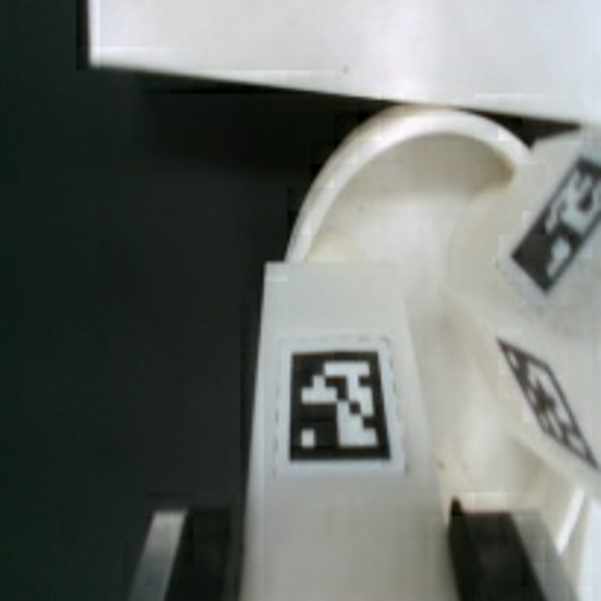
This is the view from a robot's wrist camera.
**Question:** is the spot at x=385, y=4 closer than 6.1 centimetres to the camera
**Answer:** No.

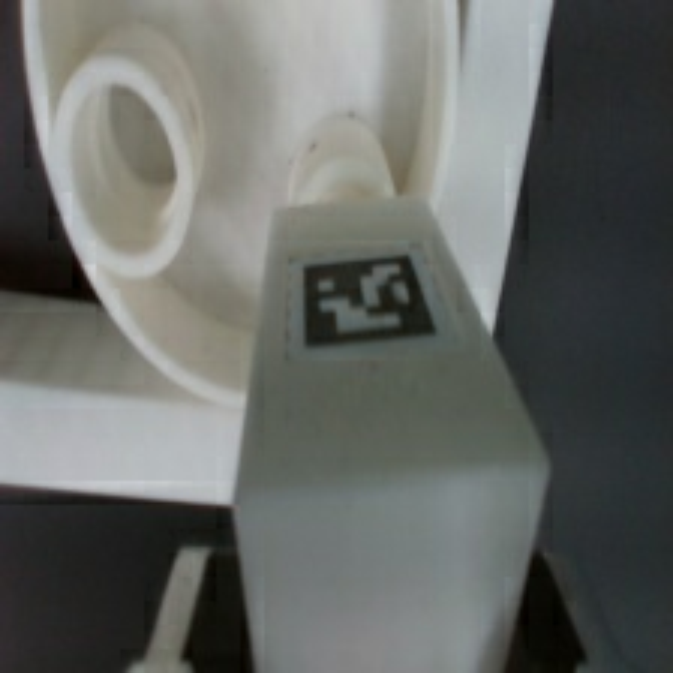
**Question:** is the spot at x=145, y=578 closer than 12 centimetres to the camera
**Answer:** No.

